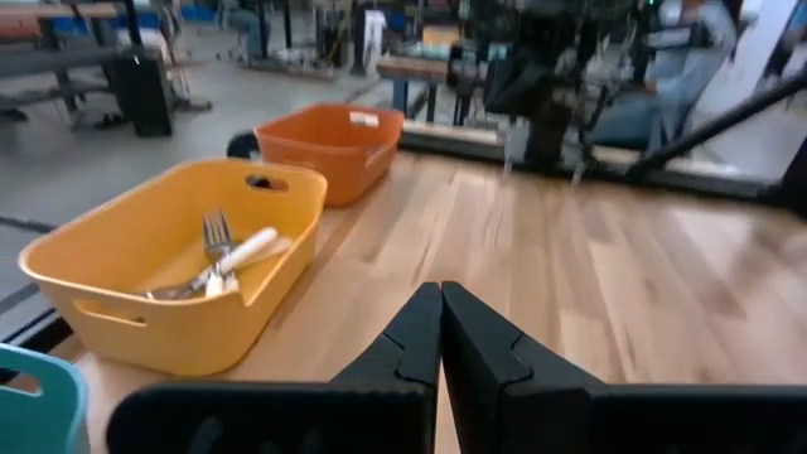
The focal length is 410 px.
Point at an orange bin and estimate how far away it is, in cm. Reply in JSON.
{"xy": [334, 139], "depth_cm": 65.4}
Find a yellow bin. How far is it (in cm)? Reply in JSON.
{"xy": [130, 247], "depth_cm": 33.2}
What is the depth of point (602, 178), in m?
0.65
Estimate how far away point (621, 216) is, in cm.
55.2
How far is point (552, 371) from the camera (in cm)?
6.1
